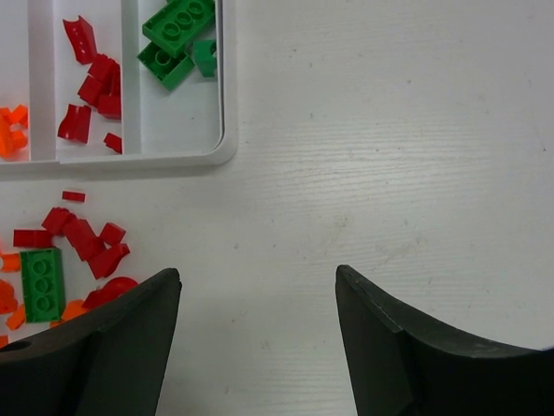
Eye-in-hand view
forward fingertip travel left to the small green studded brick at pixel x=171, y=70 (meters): 0.215
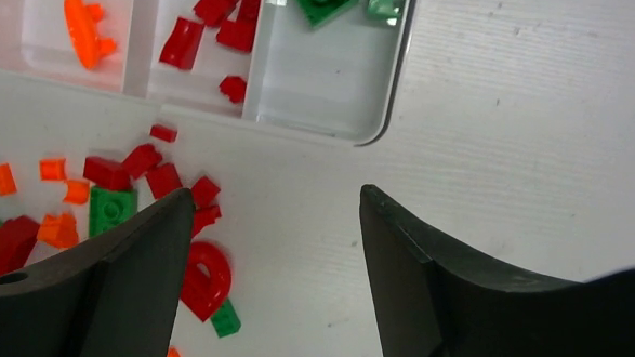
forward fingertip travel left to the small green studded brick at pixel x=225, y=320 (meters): 0.016
